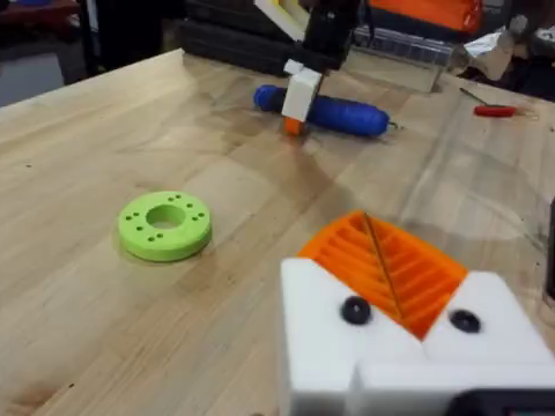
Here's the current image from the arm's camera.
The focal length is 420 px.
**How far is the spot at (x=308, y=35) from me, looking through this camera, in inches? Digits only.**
21.0

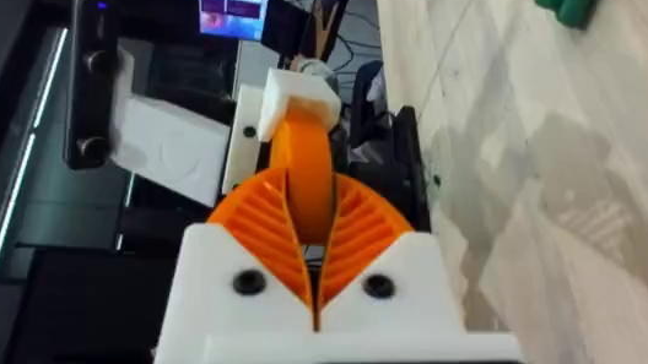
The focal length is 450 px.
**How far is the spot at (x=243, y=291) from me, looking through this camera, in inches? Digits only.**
5.4

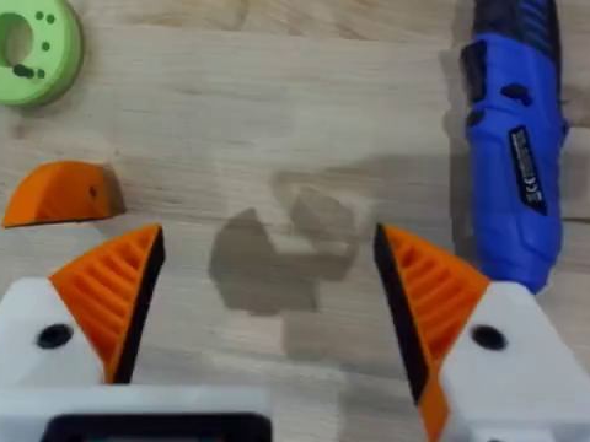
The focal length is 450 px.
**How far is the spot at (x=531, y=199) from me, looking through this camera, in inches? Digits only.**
10.4

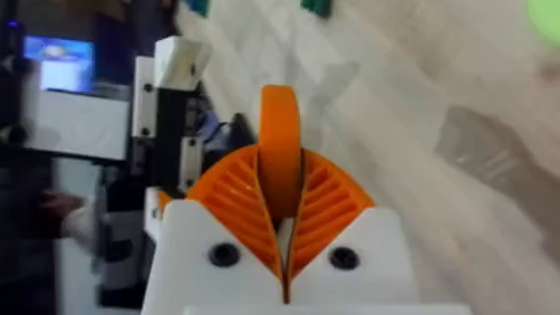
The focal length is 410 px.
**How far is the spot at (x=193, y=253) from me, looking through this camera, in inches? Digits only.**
5.6

